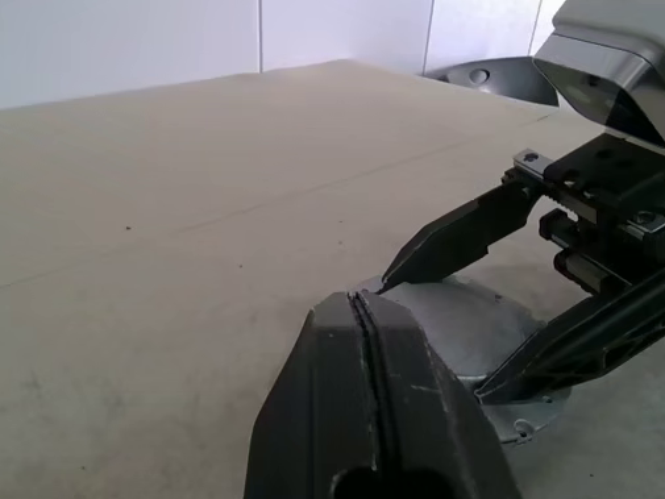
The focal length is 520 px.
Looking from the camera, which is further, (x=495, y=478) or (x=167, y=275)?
(x=167, y=275)

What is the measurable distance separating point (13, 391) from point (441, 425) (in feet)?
0.672

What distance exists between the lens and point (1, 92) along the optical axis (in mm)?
522

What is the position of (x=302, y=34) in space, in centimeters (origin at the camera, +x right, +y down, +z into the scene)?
(-4.6, -31.7, 76.8)

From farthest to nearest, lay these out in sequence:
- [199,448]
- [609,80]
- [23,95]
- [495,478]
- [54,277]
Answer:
1. [23,95]
2. [54,277]
3. [199,448]
4. [609,80]
5. [495,478]

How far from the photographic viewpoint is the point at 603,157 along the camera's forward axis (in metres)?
0.196

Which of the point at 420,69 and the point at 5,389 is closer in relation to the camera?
the point at 5,389

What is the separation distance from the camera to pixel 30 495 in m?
0.164

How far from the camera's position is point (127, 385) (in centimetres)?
21.1

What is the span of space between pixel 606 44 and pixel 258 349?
174 millimetres

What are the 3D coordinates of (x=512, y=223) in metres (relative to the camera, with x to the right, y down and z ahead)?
(0.078, -0.011, 0.230)

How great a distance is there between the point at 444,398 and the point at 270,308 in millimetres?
202

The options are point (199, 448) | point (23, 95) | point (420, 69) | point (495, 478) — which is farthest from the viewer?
point (420, 69)

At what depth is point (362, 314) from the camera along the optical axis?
0.082 metres

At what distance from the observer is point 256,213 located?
1.165 feet

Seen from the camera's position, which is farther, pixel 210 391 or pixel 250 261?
pixel 250 261

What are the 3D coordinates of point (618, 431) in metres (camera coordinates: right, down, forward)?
(0.112, 0.072, 0.204)

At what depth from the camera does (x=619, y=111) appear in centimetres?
16.3

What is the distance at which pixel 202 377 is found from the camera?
0.718 feet

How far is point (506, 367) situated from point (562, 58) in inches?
3.82

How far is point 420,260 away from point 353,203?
16.4 cm

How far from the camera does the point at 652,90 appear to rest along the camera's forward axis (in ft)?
0.483

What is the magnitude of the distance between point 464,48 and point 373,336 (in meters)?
0.984
